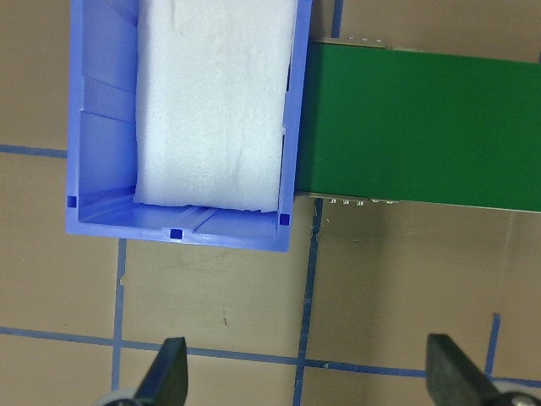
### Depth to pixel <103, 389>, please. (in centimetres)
about 53.0 centimetres

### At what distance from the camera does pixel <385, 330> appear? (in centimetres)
about 51.1 centimetres

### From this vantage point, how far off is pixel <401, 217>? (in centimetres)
about 49.1 centimetres

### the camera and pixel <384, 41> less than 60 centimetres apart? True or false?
true

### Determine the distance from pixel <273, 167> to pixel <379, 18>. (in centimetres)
about 21.2 centimetres

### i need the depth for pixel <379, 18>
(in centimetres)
about 45.8 centimetres

